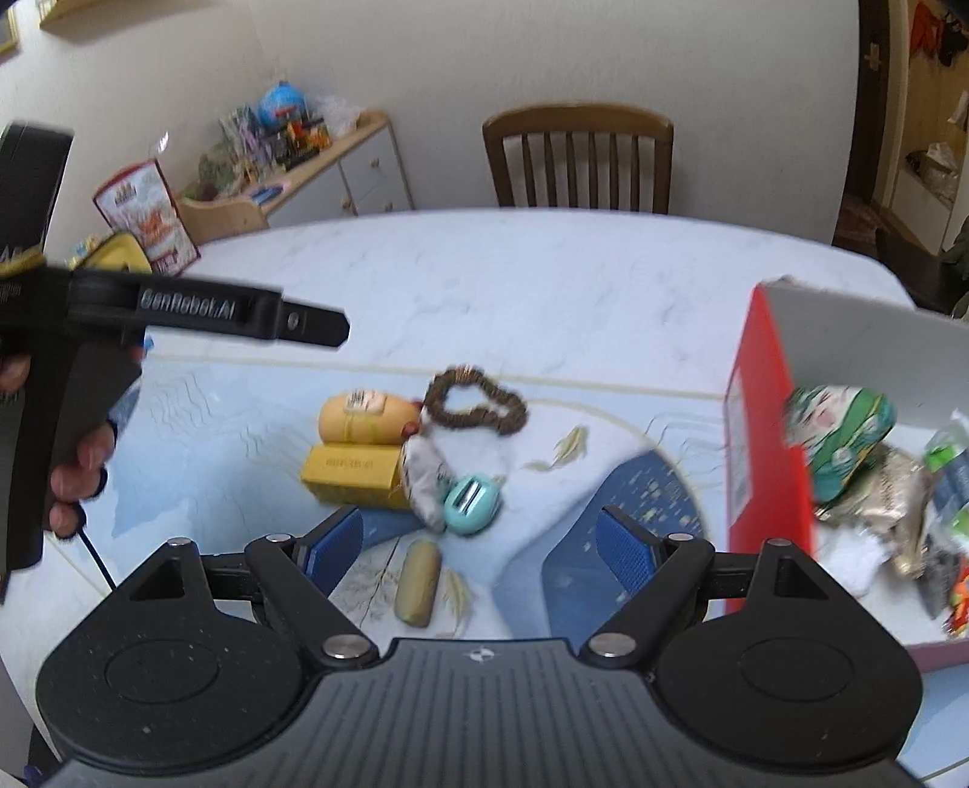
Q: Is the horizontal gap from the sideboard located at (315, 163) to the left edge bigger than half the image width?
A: no
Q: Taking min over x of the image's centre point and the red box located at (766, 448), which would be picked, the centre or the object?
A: the centre
